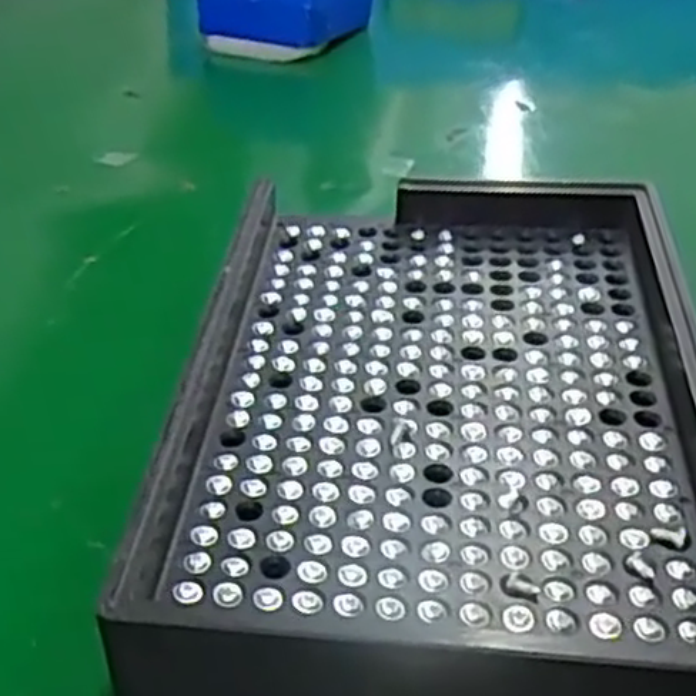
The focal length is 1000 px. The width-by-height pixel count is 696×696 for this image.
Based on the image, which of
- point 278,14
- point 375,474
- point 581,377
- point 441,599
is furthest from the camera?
point 278,14

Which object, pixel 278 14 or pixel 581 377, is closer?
pixel 581 377

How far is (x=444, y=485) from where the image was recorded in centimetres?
16.5

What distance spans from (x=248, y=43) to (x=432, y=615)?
0.290 metres

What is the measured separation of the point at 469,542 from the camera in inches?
6.08

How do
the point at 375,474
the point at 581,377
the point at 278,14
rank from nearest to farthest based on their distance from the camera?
the point at 375,474, the point at 581,377, the point at 278,14

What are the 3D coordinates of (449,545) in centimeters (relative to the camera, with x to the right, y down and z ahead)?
(1.6, 3.1, 15.4)

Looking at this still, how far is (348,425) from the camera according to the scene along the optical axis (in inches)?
7.03

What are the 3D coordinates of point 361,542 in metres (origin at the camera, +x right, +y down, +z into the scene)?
(0.002, 0.030, 0.154)

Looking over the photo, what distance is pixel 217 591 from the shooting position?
0.146 metres

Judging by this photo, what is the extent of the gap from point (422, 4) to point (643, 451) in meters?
0.365

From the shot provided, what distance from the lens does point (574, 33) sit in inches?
18.85

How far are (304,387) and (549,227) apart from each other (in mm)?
80

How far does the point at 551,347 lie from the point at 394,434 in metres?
0.041

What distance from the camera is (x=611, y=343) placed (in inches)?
7.87

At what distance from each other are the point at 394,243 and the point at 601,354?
59 mm

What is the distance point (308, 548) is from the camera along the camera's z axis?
15.3 cm

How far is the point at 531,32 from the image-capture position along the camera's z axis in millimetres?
485

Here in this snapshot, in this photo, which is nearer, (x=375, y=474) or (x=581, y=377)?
(x=375, y=474)

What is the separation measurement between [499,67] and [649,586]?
1.273 feet

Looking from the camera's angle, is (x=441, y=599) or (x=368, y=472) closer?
(x=441, y=599)

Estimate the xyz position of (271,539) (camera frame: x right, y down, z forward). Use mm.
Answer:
(-12, 30, 155)

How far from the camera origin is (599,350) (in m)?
0.198
